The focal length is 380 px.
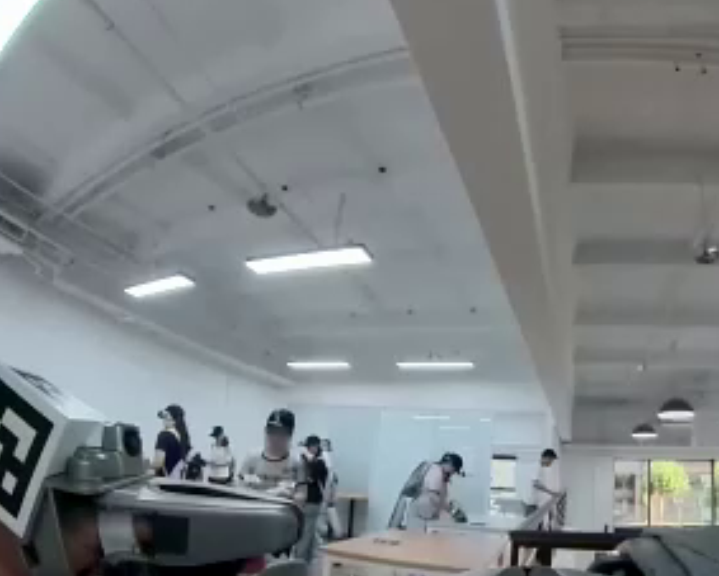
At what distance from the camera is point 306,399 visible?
7.738 m

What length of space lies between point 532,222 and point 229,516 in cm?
138.0

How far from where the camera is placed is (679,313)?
419.0 cm

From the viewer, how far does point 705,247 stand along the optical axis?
2.070 m

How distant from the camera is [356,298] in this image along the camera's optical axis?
6.373 metres

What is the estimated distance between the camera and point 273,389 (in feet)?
26.852

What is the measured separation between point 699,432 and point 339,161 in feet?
22.172

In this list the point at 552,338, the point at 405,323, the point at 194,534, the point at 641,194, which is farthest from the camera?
the point at 405,323

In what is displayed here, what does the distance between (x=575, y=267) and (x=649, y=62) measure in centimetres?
288.1

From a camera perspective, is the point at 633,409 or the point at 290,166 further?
the point at 633,409

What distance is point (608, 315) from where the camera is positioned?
15.639 feet

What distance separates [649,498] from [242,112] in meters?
7.310

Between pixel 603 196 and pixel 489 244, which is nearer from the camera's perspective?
pixel 489 244

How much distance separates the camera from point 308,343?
8.177 meters

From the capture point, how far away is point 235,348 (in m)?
7.433

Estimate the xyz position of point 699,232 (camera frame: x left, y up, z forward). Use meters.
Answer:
(-3.312, 0.778, 2.944)

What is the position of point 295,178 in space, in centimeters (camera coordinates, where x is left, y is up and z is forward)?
(64.0, 105.7, 406.4)

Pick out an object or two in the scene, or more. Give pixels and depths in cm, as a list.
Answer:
- clothing (707, 564): 27.6 cm
